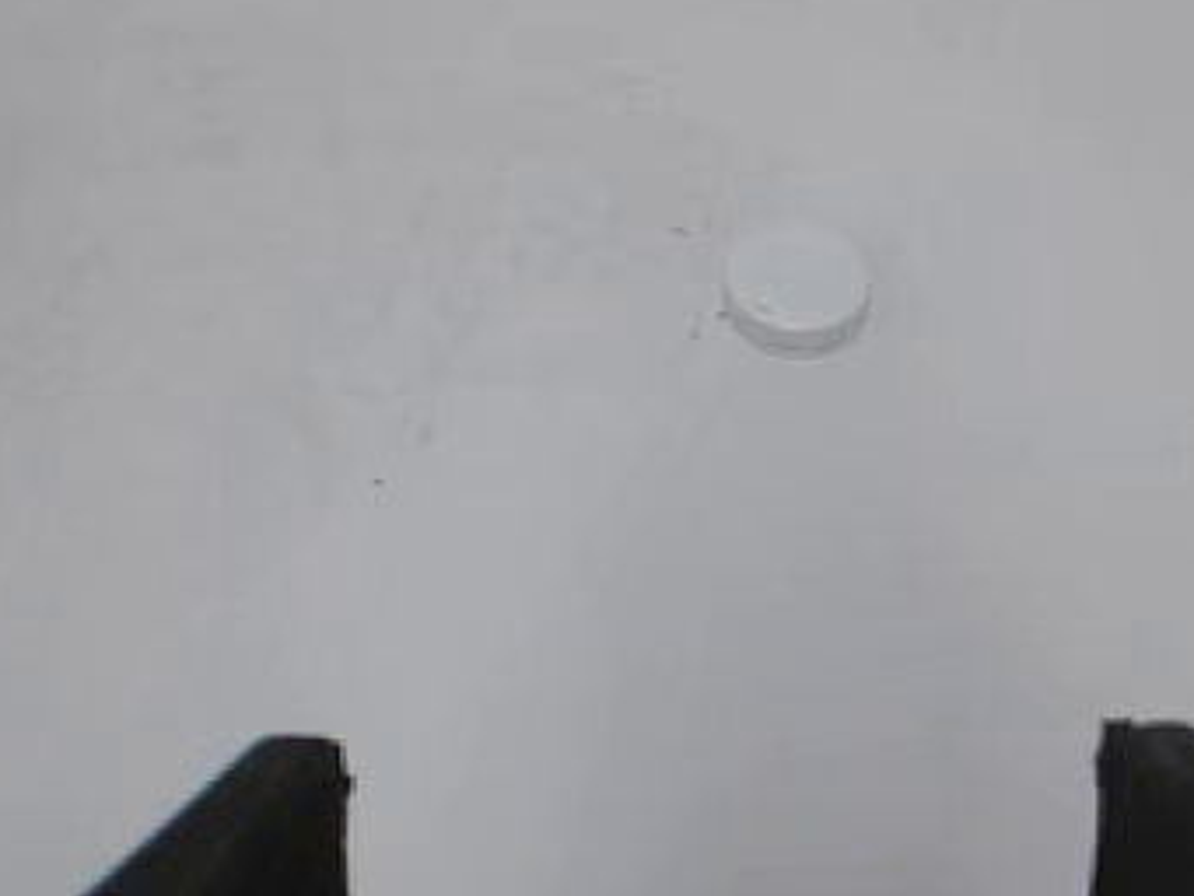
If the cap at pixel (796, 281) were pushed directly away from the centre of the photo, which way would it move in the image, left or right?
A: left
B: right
B
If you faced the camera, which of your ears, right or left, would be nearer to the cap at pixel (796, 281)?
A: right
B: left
B
